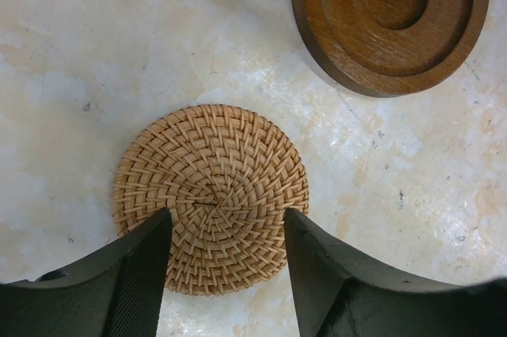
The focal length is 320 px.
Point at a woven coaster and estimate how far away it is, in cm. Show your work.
Location: (210, 164)
Edge pixels: (149, 127), (279, 269)
Size in pixels = sqrt((279 - 149)^2 + (269 - 127)^2) = 193 px
True size: about 9.8 cm
Distance from the camera = focal length * true size / size in pixels = 320 * 9.8 / 193 = 16.2 cm
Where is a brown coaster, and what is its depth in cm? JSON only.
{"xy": [390, 45], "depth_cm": 16.5}
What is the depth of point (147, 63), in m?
0.151
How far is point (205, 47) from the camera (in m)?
0.155
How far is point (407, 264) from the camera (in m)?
0.190
